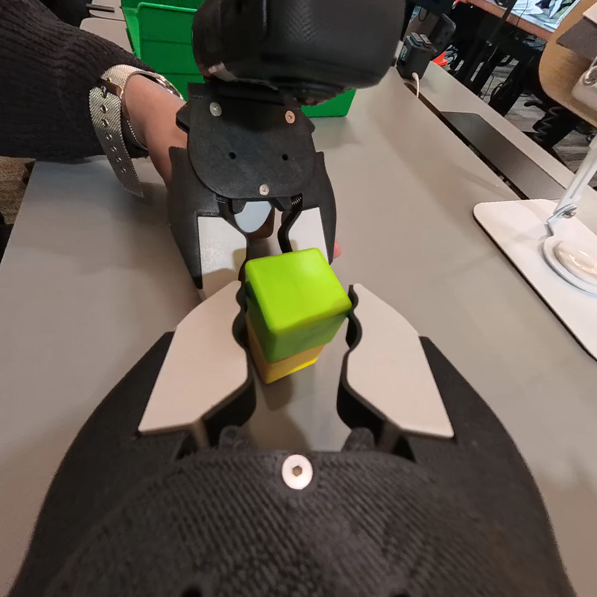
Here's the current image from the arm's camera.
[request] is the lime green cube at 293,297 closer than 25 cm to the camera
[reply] Yep.
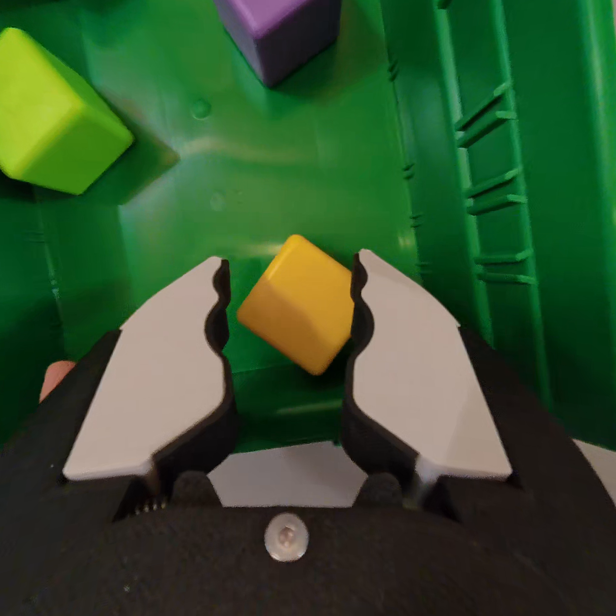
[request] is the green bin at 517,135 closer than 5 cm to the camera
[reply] Nope.
